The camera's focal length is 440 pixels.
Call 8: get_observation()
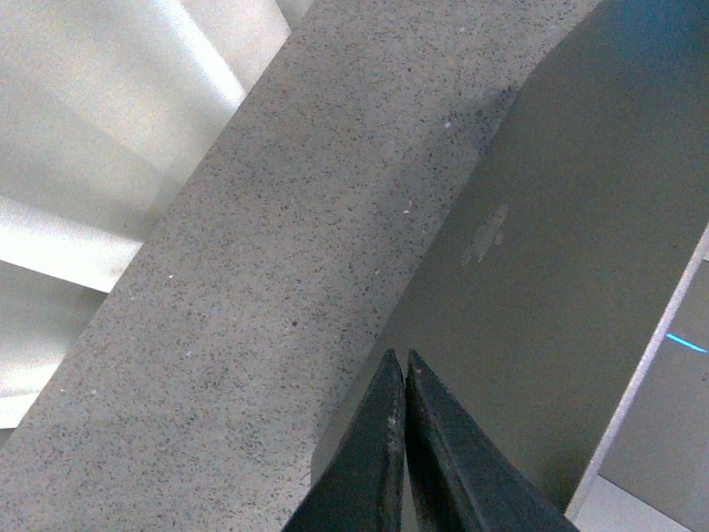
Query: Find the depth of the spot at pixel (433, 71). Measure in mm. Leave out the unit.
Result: 341
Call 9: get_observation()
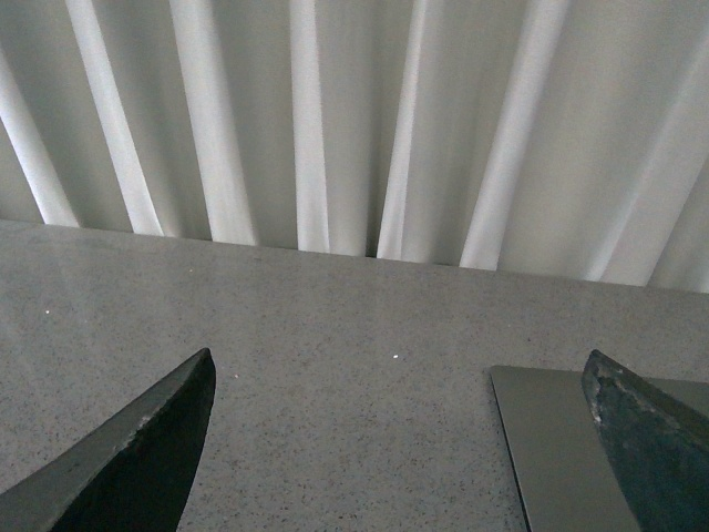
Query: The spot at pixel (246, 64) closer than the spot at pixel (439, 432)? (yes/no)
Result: No
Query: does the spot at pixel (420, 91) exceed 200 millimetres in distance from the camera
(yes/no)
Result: Yes
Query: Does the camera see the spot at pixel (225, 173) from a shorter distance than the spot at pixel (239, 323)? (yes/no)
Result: No
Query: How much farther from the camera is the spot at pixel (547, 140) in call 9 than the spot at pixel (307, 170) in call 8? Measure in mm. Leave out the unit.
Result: 225
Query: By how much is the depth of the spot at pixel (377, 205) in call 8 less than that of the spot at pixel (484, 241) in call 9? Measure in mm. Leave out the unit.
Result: 326
